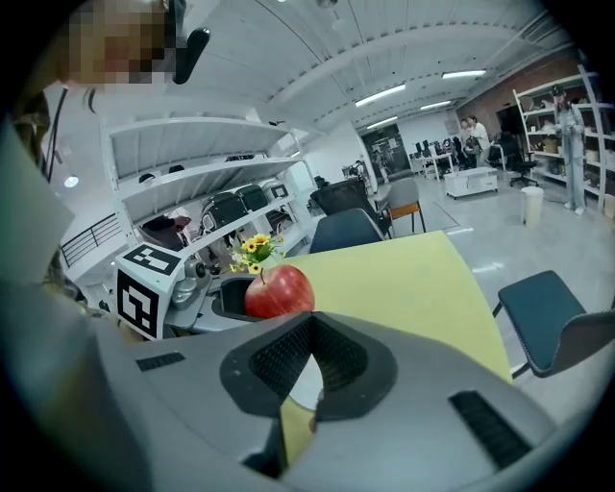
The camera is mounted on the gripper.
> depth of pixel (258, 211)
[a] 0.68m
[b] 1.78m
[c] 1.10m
[c] 1.10m
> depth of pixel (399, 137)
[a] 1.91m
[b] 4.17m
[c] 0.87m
[b] 4.17m
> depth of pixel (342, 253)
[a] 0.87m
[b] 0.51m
[b] 0.51m
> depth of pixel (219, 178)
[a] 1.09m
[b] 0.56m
[a] 1.09m
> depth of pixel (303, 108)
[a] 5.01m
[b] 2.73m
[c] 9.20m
[b] 2.73m
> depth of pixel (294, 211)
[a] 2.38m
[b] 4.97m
[a] 2.38m
